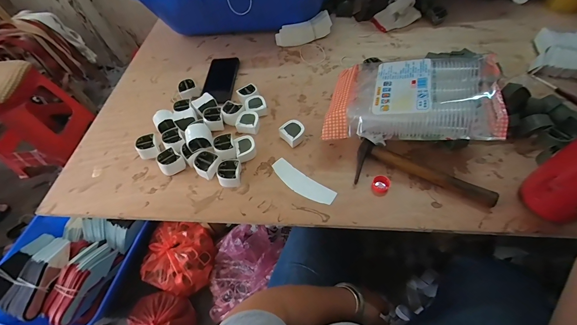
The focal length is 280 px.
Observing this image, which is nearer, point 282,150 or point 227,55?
point 282,150

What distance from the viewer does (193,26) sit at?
818mm

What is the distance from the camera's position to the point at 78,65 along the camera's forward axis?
172.7 cm

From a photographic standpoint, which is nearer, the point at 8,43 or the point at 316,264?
the point at 316,264

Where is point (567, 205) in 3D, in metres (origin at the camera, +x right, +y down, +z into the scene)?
(0.403, 0.062, 0.400)

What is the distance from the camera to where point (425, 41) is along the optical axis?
0.720m

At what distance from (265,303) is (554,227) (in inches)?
17.96

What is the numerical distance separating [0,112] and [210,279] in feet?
4.063

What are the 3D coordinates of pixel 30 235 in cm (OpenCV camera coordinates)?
(-111.2, 31.5, 119.4)

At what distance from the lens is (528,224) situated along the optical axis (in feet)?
1.440

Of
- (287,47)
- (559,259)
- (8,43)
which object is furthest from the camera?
(8,43)

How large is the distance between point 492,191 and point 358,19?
0.650 m

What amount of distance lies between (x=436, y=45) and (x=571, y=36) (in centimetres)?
25.5

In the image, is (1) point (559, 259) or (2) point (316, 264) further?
(1) point (559, 259)

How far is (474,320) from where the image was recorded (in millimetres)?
498

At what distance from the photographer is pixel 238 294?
1044 mm

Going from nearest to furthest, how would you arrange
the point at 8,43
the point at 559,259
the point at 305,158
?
the point at 305,158
the point at 559,259
the point at 8,43

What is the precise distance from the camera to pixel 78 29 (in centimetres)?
182.7

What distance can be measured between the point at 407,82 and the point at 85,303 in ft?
4.009

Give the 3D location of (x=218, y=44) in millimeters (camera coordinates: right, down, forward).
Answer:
(-210, -357, 835)

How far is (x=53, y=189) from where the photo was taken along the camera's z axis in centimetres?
58.9

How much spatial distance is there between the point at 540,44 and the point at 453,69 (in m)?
0.337

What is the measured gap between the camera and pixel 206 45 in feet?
2.748
